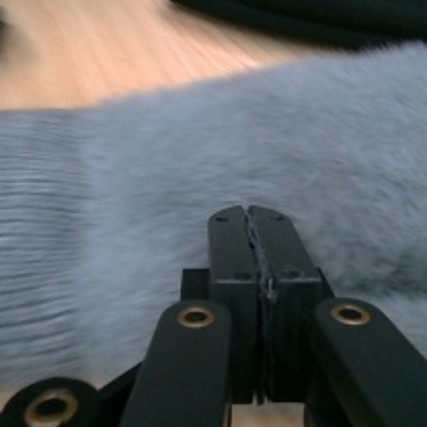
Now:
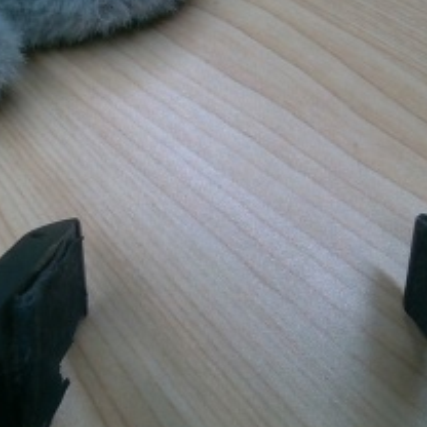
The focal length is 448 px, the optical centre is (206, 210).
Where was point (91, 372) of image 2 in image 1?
out of view
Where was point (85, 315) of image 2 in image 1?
out of view
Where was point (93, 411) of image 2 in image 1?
out of view
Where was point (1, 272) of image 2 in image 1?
on the gripper
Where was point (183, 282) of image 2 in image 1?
out of view
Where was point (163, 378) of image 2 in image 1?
out of view
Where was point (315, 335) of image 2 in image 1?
out of view
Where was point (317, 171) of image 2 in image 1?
out of view
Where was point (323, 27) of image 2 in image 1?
out of view
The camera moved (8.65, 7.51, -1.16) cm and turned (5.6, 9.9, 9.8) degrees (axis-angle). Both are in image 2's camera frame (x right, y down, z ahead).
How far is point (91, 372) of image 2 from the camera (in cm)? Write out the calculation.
In image 1: out of view, so can't triangulate
Depth ≈ 9.8 cm
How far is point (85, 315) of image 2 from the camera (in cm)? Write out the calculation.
In image 1: out of view, so can't triangulate
Depth ≈ 10.3 cm
